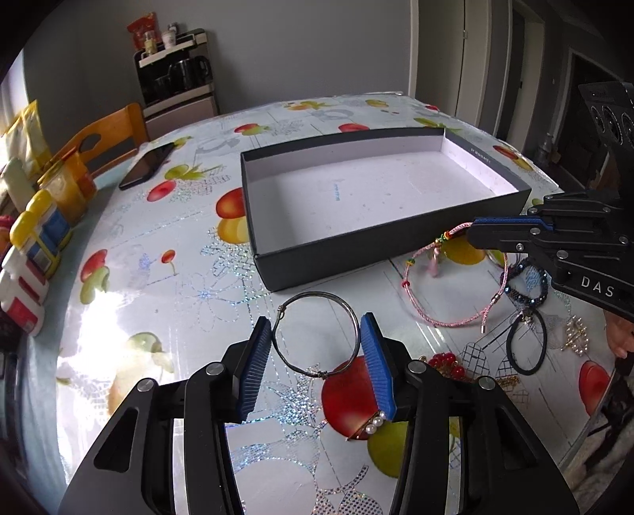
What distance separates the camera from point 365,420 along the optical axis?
4.49 inches

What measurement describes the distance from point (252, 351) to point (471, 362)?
0.448ft

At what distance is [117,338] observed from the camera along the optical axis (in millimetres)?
149

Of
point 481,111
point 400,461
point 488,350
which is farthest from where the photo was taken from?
point 481,111

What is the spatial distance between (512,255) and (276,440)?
250 mm

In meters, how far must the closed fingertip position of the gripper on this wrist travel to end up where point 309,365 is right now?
0.030

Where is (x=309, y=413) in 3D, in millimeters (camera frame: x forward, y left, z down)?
(120, 5, 86)

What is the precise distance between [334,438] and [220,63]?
1.512 metres

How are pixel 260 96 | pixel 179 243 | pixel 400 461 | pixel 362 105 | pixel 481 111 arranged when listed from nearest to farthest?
1. pixel 400 461
2. pixel 179 243
3. pixel 362 105
4. pixel 260 96
5. pixel 481 111

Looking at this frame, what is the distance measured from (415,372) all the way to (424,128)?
333mm

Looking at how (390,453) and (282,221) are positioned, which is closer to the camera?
(390,453)

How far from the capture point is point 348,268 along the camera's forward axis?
0.180 m

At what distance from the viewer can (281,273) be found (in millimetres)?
159

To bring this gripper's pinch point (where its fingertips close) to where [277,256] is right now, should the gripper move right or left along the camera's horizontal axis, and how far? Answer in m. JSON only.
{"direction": "left", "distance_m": 0.024}

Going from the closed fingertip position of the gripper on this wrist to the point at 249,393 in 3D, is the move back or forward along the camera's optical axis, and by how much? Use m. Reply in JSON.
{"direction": "back", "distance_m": 0.057}

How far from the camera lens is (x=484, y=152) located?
0.236 meters

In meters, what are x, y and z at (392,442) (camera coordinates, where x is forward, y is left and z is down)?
(0.104, -0.042, 0.100)

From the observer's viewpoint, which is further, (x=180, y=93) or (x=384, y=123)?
(x=180, y=93)

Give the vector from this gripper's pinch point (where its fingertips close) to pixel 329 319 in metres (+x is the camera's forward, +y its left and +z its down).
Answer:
(0.028, -0.008, 0.003)

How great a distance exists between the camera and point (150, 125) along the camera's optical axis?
0.752 meters

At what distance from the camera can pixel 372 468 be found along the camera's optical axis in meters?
0.094

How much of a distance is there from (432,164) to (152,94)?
133.3cm

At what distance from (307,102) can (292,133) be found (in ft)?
0.796

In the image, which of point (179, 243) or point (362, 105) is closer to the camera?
point (179, 243)

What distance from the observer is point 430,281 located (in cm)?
17.2

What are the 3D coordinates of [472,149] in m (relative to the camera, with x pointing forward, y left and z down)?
(0.254, -0.209, -0.151)

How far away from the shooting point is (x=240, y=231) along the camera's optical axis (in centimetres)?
22.1
